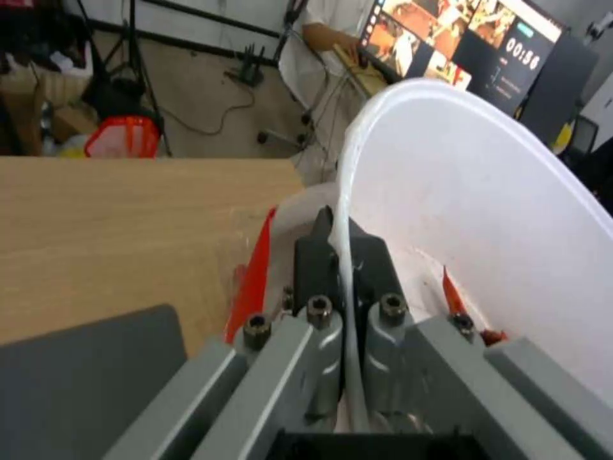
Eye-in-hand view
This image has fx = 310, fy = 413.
Input: From this vantage point, how far off is pixel (105,22)?
Output: 2276 mm
Input: Pixel (476,29) is how far from pixel (81,417)?
Output: 1315 mm
Input: As seen in the photo, which lies farther from the camera: pixel (426,46) or pixel (102,20)?
Output: pixel (102,20)
Input: Not the pixel distance, the real one: how far is pixel (331,367) from pixel (506,216)?
Output: 193 mm
Input: Please tell me the depth of pixel (81,417) as seen from the camera.
Output: 334 mm
